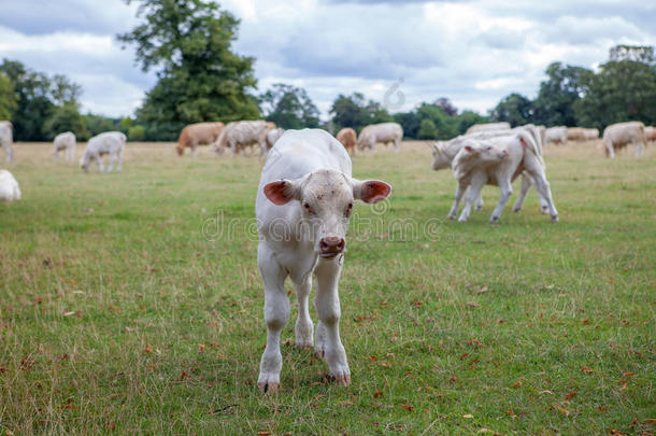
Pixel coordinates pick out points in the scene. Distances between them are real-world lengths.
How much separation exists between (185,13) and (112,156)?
24.7 m

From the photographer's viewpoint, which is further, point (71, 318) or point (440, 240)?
point (440, 240)

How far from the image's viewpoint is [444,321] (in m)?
5.61

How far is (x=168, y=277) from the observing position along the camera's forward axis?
24.8 ft

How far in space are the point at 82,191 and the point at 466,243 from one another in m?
13.8

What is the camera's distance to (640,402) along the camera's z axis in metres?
3.84

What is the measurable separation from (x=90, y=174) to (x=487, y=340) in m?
23.3

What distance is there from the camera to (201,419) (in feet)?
12.3

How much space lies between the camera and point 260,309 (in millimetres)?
6195

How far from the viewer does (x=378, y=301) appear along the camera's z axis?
6.38m

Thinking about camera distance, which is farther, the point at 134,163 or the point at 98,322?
the point at 134,163

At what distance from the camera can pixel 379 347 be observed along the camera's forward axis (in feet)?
16.5

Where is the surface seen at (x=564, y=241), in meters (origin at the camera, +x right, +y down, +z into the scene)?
(4.00, 0.40, 9.34)

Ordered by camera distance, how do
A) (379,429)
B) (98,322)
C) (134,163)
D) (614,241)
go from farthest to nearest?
(134,163) > (614,241) > (98,322) > (379,429)

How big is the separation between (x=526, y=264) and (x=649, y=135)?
4089 centimetres

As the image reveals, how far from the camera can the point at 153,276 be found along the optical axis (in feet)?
25.0

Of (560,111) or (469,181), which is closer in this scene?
(469,181)

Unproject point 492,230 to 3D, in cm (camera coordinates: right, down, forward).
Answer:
(314, 25, 1055)

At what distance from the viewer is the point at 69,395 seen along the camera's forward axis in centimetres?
417

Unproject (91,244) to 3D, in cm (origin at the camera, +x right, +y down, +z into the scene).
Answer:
(-411, 47, 959)

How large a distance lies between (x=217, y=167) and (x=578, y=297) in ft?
75.4

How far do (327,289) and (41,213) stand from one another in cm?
1120

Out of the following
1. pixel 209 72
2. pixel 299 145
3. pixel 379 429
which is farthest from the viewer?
pixel 209 72
